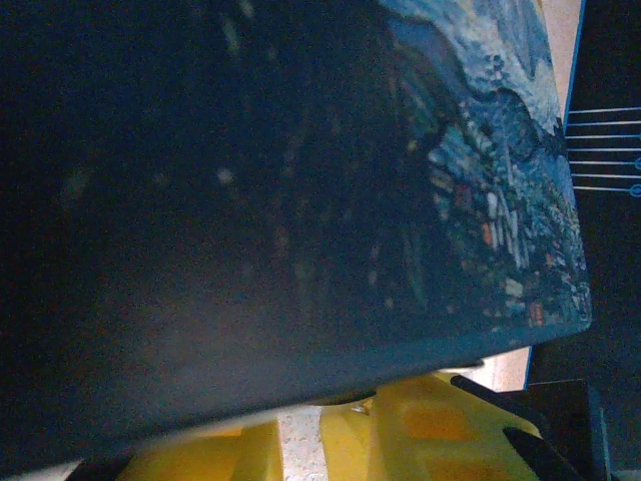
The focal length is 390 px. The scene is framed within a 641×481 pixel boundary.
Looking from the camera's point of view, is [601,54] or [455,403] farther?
[601,54]

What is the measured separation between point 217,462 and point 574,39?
0.64 metres

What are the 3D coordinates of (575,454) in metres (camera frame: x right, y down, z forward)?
(0.089, 0.075, 0.135)

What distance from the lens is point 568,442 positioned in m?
0.14

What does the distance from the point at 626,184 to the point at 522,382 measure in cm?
31.9

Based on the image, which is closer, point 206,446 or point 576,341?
point 206,446

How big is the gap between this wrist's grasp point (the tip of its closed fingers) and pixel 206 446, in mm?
40

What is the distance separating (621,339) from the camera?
54.4cm

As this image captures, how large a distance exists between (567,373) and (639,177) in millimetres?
300

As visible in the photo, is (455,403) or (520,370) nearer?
(455,403)

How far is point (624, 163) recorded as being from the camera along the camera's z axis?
0.54 m

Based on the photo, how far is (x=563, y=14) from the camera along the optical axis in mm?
451

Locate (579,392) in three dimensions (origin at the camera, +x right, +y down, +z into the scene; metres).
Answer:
(0.098, 0.058, 0.146)

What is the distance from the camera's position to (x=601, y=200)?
557 millimetres

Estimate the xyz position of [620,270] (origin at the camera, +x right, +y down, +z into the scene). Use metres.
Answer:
(0.423, 0.042, 0.544)

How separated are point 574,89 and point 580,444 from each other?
1.973 ft

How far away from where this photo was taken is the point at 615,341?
0.55 metres

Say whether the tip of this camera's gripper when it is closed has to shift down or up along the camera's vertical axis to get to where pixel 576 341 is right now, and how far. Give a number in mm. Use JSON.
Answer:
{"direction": "down", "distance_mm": 118}

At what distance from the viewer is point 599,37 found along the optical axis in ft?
1.82

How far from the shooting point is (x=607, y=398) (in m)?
0.56

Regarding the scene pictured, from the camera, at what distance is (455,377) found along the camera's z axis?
0.431ft

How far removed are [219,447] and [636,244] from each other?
0.66m

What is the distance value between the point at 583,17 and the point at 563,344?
0.48 meters

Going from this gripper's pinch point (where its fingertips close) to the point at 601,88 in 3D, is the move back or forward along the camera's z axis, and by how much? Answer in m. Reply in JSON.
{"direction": "forward", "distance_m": 0.460}

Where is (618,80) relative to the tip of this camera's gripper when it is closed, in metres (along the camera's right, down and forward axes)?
(0.416, -0.257, 0.447)
